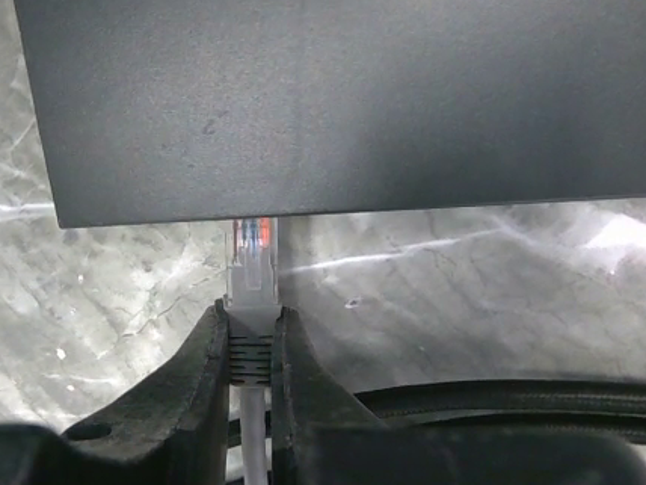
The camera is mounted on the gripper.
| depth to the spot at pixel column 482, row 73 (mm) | 107 |
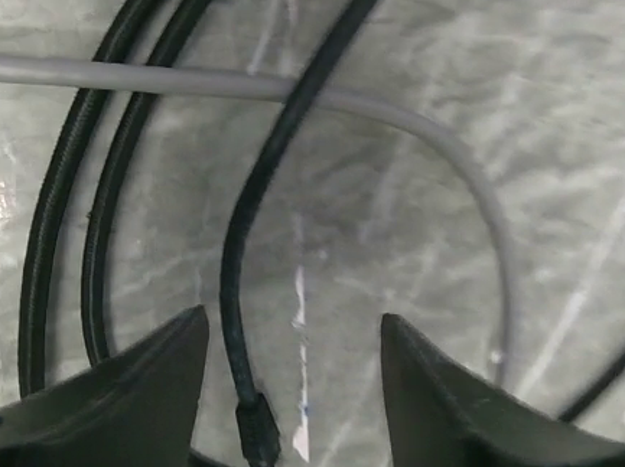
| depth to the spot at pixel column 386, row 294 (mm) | 201 |
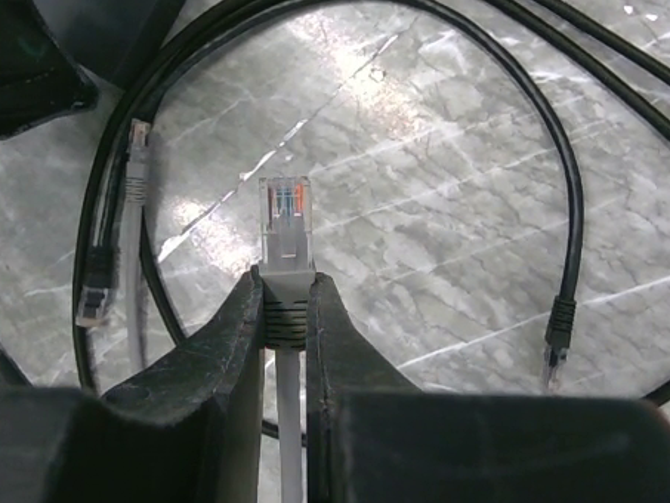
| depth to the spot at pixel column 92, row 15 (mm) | 287 |
